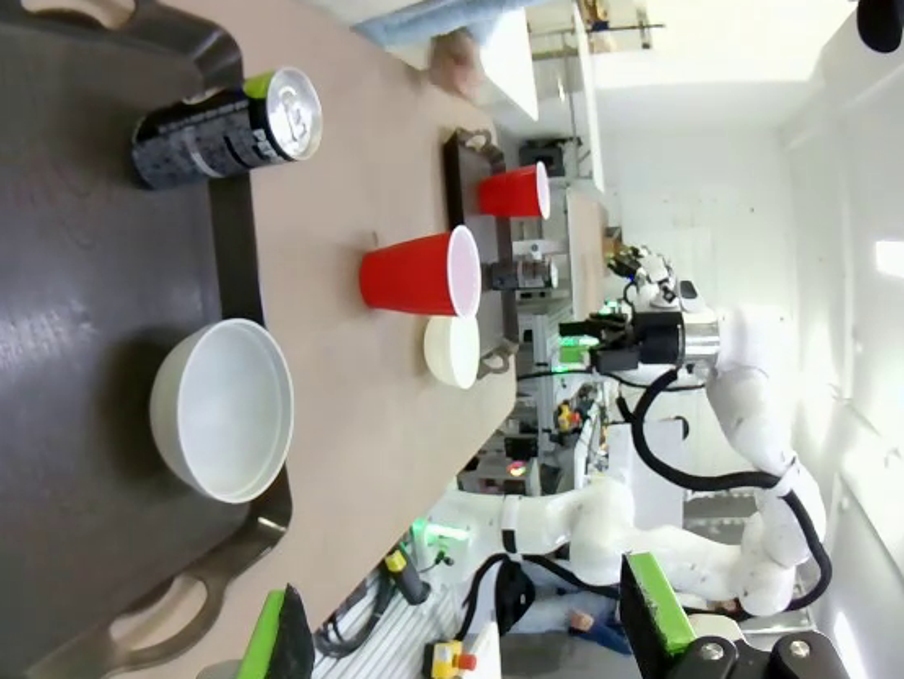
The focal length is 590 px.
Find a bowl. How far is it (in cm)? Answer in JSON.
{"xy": [221, 395], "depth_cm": 38.1}
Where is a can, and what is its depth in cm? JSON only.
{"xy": [224, 133], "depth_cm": 29.9}
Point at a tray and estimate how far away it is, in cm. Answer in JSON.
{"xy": [66, 276], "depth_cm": 29.2}
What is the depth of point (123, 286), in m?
0.336
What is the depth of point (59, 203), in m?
0.284
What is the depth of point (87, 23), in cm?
28.0
